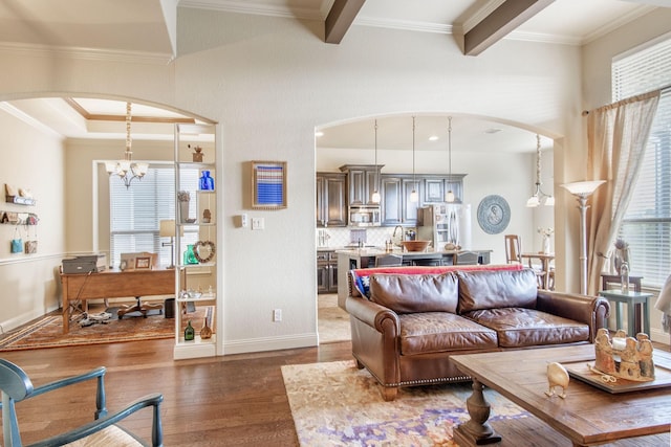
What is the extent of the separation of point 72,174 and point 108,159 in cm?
61

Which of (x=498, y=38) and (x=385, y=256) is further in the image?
(x=385, y=256)

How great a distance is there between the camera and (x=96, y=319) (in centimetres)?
502

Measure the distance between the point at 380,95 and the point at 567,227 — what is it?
2804mm

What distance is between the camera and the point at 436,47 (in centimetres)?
427

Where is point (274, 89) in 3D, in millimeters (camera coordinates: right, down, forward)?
(-633, -1385, 3871)

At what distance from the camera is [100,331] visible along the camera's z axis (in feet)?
15.2

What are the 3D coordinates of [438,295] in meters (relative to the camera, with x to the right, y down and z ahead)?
(0.89, 0.62, 3.23)

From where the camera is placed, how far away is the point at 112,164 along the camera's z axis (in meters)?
5.48

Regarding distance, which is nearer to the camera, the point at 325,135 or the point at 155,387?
the point at 155,387

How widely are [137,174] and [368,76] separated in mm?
3686

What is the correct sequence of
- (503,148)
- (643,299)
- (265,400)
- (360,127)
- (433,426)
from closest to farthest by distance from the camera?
(433,426) < (265,400) < (643,299) < (360,127) < (503,148)

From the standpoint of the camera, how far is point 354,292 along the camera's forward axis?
3350 millimetres

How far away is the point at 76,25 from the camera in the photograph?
2.98m

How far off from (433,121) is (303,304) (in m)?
3.94

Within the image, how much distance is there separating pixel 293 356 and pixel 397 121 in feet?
13.6

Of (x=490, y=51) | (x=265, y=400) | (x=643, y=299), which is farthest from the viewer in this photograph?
(x=490, y=51)

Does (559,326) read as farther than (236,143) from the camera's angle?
No

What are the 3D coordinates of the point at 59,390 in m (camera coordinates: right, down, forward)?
(-2.16, 1.31, 2.93)

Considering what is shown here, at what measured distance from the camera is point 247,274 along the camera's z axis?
149 inches

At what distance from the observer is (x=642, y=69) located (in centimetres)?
410

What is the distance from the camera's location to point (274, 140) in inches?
153

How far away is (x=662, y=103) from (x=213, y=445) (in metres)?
5.11
